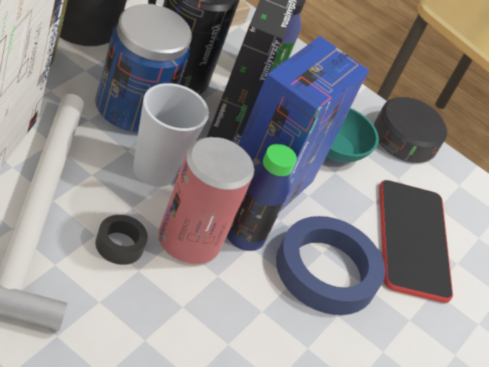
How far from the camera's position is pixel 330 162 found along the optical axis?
1.206 m

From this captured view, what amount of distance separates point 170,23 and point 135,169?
15.8cm

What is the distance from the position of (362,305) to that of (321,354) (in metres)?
0.076

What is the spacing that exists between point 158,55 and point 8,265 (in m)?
0.269

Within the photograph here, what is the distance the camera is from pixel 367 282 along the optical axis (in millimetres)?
1061

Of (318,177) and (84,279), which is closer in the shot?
(84,279)

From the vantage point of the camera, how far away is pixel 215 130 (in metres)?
1.155

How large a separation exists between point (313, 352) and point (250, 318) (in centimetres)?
7.0

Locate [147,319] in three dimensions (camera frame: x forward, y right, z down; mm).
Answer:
(979, -92, 128)

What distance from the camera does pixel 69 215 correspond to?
103.7 centimetres

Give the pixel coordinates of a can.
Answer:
(205, 199)

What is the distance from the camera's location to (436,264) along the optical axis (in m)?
1.131

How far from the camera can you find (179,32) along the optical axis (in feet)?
3.573

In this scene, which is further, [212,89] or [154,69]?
[212,89]

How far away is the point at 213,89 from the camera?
123.2cm

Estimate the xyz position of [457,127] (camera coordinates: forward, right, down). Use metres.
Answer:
(2.684, 0.548, -0.145)

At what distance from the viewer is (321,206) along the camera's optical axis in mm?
1152

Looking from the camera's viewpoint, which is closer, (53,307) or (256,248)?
(53,307)
